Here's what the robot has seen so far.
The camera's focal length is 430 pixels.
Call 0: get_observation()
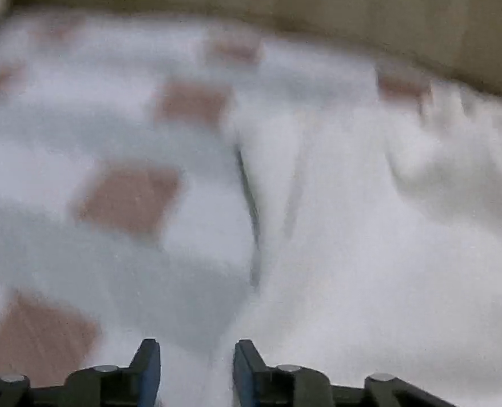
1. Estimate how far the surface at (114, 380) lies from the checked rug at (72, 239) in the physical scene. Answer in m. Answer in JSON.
{"result_m": 0.200}
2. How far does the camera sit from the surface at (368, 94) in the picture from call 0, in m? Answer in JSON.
{"result_m": 0.447}
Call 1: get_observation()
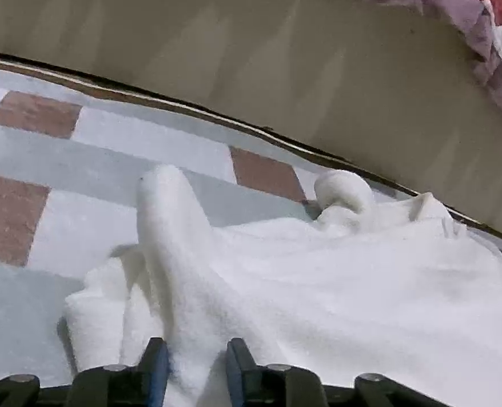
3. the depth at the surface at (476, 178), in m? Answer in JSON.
{"result_m": 0.548}
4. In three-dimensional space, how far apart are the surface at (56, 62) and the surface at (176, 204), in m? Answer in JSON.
{"result_m": 0.293}
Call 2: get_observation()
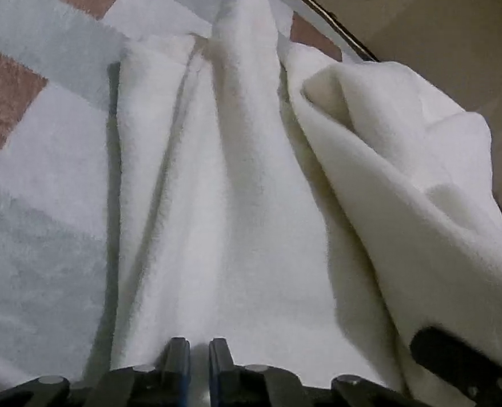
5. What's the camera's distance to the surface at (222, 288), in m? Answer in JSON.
{"result_m": 0.175}
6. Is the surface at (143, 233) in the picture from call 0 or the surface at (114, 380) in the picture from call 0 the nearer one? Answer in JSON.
{"result": "surface at (114, 380) in the picture from call 0"}
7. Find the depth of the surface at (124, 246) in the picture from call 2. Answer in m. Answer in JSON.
{"result_m": 0.166}
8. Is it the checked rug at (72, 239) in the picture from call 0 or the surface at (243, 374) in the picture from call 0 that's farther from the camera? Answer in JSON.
{"result": "checked rug at (72, 239) in the picture from call 0"}
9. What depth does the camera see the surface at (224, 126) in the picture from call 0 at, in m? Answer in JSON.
{"result_m": 0.377}
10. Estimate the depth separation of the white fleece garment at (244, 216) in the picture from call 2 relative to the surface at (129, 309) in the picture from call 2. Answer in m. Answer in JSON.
{"result_m": 0.042}
